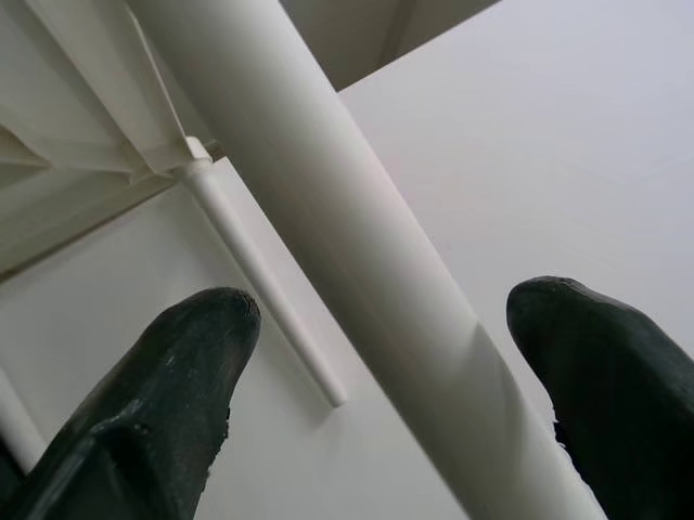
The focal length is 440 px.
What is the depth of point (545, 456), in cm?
8.6
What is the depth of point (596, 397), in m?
0.07
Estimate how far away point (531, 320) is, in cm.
8.5
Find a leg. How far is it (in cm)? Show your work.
Pixel: (348, 248)
Edge pixels: (318, 292), (418, 226)
Size in pixels = √((418 − 318)² + (292 − 226)²) = 120 px
True size ≈ 2.4 cm
Depth = focal length × true size / size in pixels = 440 × 2.4 / 120 = 8.8 cm
